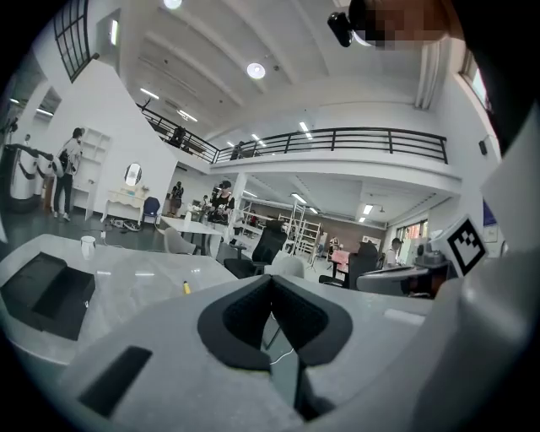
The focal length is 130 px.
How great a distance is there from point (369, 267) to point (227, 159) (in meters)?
6.127

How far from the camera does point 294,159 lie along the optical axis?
2.958 metres

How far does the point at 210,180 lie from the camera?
6632mm

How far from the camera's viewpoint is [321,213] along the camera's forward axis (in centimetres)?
628.0

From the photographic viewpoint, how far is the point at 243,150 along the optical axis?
471.3cm

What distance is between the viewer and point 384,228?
17.207 feet

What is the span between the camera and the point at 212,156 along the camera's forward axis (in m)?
5.870

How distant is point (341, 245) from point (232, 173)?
6484 millimetres

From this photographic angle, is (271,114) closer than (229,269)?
No

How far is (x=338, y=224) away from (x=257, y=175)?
17.415 feet

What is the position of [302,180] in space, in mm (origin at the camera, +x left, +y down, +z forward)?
(-1107, -1130, 4222)

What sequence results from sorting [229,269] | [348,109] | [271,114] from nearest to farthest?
[229,269] → [348,109] → [271,114]

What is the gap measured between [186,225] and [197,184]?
570.2cm

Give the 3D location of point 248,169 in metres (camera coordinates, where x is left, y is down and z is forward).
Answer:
(0.694, -1.404, 3.916)

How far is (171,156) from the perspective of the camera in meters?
3.006

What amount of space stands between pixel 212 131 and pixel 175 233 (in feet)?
27.232

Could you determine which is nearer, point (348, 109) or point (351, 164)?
point (351, 164)

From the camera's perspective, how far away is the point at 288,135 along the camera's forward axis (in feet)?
11.342

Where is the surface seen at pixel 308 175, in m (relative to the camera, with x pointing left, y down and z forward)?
(-0.957, -0.932, 3.053)

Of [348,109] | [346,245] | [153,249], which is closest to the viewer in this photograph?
[153,249]

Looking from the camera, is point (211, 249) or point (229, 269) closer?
point (229, 269)

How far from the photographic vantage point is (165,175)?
9.782ft

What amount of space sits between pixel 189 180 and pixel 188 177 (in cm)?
17.7
